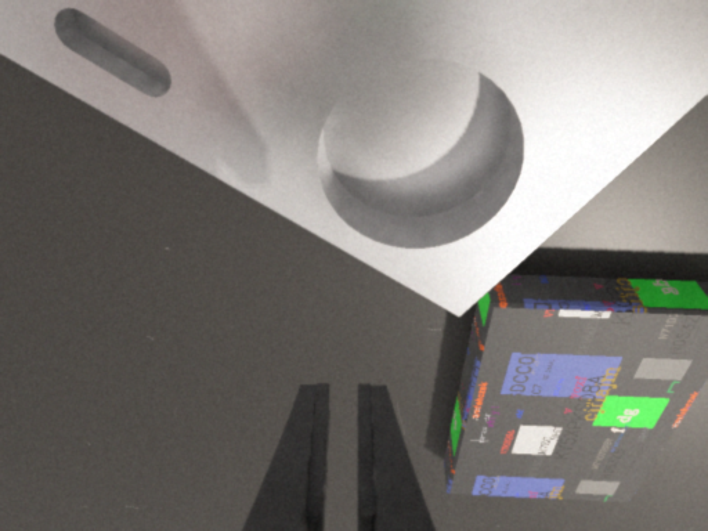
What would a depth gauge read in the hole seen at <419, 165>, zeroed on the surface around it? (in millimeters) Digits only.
13
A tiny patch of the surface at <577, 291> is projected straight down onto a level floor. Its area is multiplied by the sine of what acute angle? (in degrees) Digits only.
0
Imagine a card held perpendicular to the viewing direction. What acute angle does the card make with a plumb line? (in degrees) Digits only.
53
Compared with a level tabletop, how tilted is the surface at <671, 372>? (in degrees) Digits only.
0
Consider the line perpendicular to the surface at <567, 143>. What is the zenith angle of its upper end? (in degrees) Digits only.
0
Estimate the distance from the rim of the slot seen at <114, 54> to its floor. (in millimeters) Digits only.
7
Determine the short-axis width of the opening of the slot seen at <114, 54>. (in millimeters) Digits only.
7
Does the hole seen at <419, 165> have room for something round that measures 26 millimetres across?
Yes
